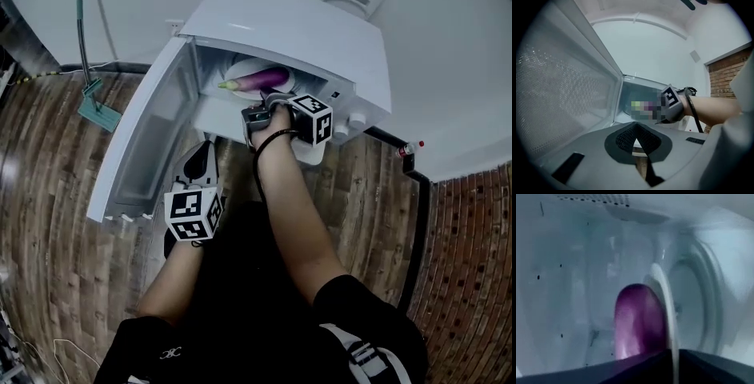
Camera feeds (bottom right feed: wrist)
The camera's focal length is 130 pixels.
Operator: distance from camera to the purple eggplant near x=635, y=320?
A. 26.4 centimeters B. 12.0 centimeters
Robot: B.
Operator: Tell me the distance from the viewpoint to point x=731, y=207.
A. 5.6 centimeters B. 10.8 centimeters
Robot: A.
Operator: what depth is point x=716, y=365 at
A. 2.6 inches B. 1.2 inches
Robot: A.
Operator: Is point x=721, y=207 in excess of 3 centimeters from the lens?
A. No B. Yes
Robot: B.
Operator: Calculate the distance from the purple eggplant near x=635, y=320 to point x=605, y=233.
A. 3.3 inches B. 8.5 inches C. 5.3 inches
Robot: B.
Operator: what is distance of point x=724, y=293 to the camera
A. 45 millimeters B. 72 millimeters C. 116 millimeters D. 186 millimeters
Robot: C.
